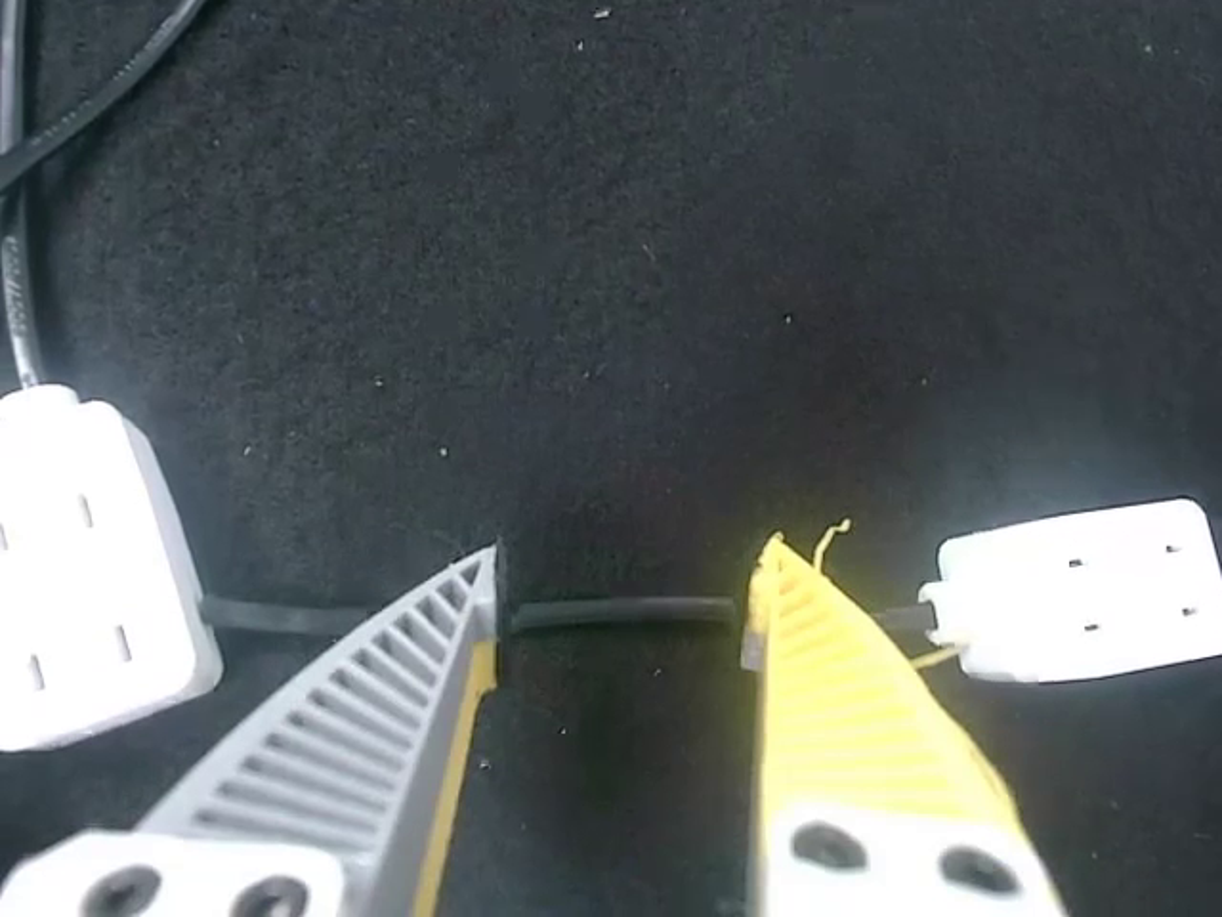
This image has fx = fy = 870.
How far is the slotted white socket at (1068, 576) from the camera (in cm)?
16.3
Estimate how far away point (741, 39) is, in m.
0.22
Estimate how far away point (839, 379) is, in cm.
19.2
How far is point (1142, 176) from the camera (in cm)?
22.5
